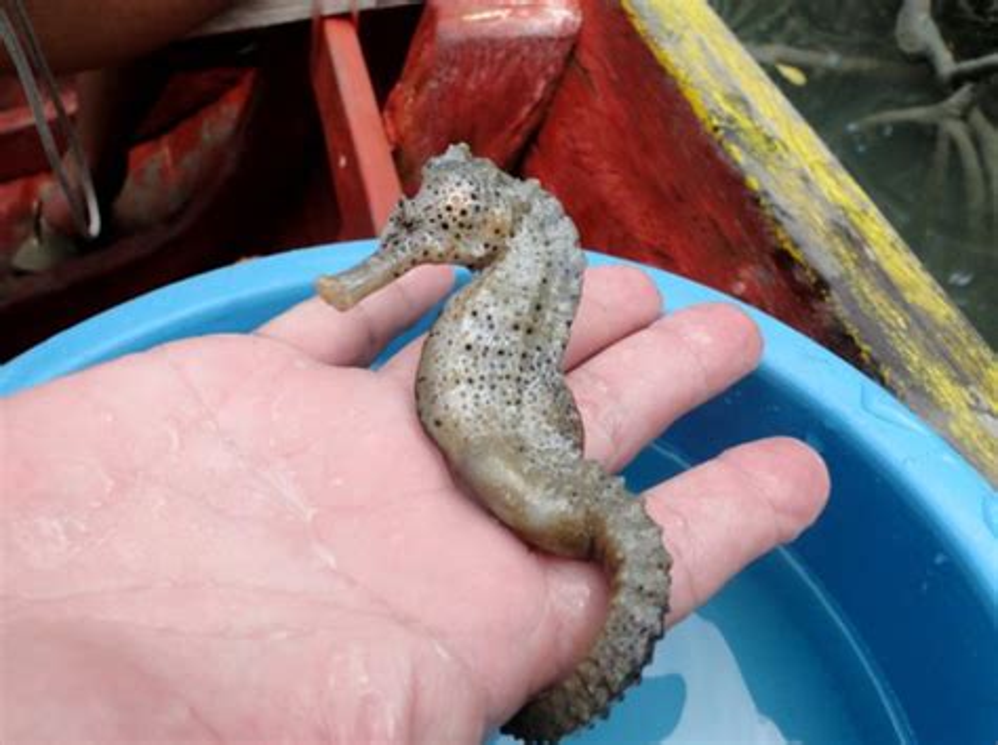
Width of the wooden plank at x=352, y=131 greater than 0.49 in? Yes or no?
yes
Report the depth value at the wooden plank at x=352, y=131. Give it in inches. No need to be exact.
about 34 in
